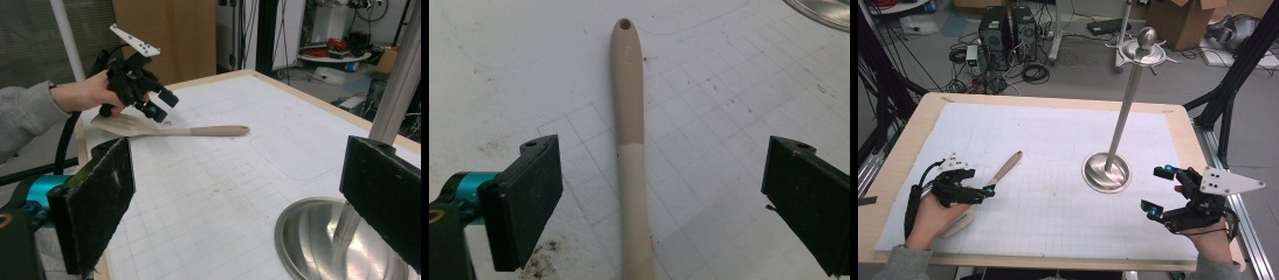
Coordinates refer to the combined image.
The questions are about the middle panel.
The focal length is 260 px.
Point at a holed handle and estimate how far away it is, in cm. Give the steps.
Pixel: (631, 142)
Opposite edges: (618, 150), (644, 148)
Apparent size = √((644 - 618)² + (150 - 148)²) = 26 px
Actual size ≈ 1.7 cm
Depth = focal length × actual size / apparent size = 260 × 1.7 / 26 = 17.0 cm
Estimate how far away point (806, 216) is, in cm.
7.8
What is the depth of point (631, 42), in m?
0.200
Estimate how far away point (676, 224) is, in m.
0.142
